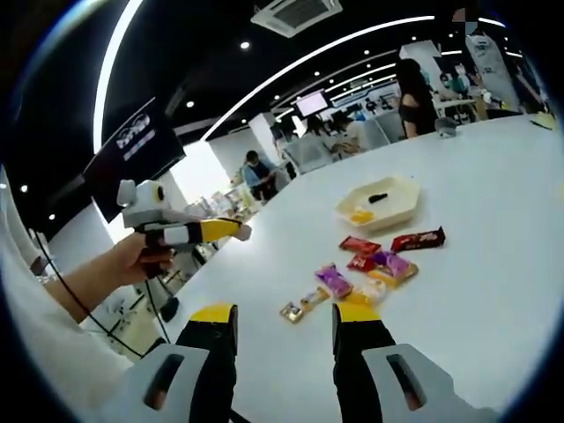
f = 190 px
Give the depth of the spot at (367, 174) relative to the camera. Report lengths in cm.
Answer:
64.2 centimetres
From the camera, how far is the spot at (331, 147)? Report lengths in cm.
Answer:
190.0 centimetres
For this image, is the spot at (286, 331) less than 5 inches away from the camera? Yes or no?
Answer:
no
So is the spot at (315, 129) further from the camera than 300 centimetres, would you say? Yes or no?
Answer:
no
